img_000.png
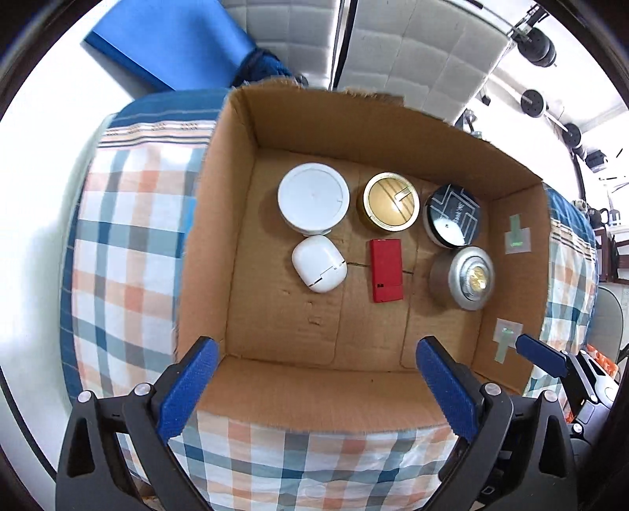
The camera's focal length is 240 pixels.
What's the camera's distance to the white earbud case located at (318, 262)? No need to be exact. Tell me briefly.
Looks like 22 centimetres.
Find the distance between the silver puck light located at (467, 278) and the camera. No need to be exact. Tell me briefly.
Roughly 20 centimetres.
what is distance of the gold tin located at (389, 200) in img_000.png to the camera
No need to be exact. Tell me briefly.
Around 23 centimetres.
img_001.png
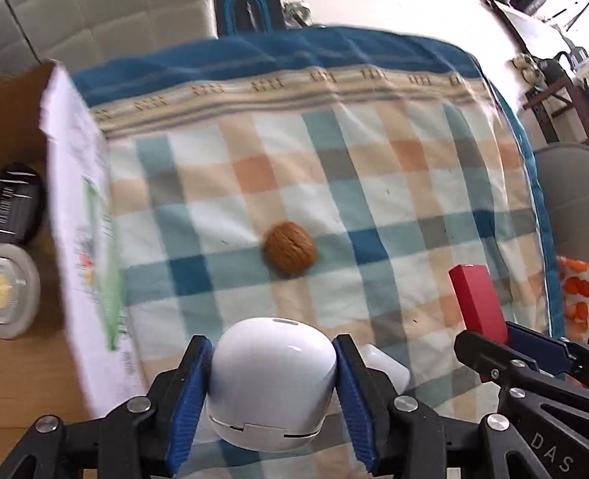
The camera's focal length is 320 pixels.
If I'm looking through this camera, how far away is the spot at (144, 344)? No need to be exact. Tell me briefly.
Depth: 21 centimetres.
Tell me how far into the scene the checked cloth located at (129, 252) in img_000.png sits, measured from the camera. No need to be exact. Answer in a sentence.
The checked cloth located at (129, 252) in img_000.png sits about 23 centimetres away.
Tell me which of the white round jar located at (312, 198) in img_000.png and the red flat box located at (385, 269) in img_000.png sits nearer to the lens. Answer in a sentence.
The white round jar is closer.
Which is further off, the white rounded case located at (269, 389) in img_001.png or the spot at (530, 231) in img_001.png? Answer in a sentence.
That's the spot at (530, 231) in img_001.png.
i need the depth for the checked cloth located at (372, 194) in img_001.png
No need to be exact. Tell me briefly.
27 centimetres or so.
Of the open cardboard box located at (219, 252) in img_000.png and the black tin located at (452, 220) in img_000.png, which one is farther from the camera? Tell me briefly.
The black tin, I'd say.
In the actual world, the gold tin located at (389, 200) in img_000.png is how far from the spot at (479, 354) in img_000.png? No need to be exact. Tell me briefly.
Looks like 23 centimetres.
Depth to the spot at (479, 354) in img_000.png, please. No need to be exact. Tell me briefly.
About 25 centimetres.
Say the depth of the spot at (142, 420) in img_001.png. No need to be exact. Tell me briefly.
Maybe 6 centimetres.
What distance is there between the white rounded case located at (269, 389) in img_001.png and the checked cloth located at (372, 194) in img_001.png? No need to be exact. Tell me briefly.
Looks like 21 centimetres.
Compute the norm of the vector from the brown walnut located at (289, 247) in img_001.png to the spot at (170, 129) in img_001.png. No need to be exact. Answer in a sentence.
The distance is about 14 centimetres.
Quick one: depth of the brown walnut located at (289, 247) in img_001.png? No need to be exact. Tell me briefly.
Maybe 23 centimetres.
